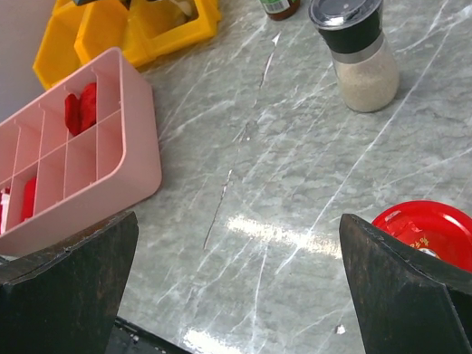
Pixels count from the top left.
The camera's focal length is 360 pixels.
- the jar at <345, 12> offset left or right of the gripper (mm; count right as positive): +83
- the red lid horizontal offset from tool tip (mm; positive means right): +106
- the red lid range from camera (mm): 192
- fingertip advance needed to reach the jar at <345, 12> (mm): 209
